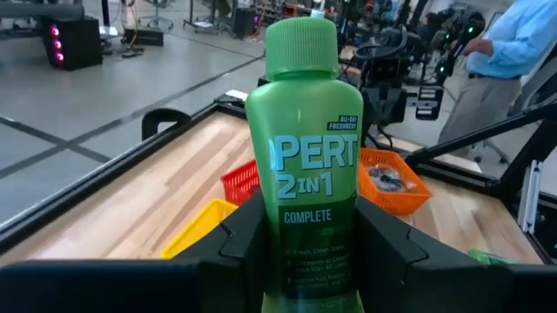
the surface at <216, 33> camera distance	476.2 centimeters
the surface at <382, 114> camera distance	51.9 centimeters
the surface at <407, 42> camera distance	53.5 centimeters
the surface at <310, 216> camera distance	8.0 centimeters
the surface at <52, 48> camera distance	292.1 centimeters
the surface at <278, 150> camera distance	8.0 centimeters
